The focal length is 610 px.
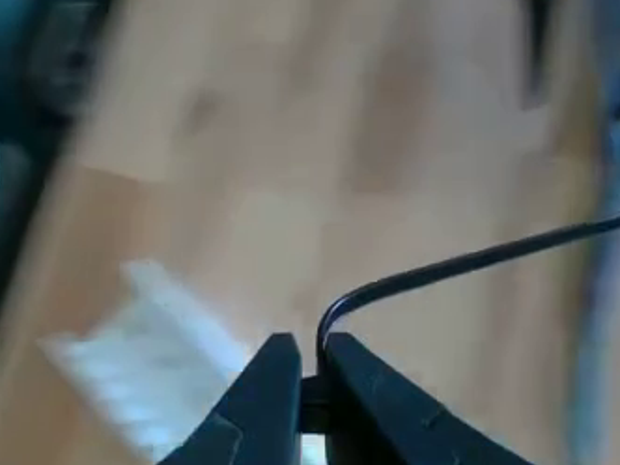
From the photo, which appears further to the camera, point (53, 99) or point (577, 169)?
point (577, 169)

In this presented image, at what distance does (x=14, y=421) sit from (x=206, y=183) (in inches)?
5.94

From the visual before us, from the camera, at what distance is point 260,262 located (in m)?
0.305

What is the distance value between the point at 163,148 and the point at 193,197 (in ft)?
0.103

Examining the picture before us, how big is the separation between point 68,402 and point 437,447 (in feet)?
0.852

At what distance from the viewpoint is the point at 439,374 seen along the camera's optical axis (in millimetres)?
297

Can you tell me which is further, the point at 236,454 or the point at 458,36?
the point at 458,36

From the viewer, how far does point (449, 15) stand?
1.135ft

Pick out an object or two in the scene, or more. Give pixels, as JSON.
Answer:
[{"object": "thin black strand", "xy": [557, 238]}]

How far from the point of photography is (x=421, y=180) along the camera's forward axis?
0.321m

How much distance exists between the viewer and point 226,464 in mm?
59

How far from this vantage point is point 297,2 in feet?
1.123

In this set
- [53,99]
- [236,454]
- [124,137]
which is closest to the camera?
[236,454]

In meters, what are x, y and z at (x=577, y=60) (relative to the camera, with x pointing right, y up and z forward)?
(0.144, 0.093, 0.344)

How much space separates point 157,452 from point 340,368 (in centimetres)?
22.3

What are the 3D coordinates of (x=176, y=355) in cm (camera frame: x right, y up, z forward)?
(-6.6, -6.1, 29.0)

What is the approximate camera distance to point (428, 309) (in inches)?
11.98

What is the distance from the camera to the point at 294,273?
30.5 cm
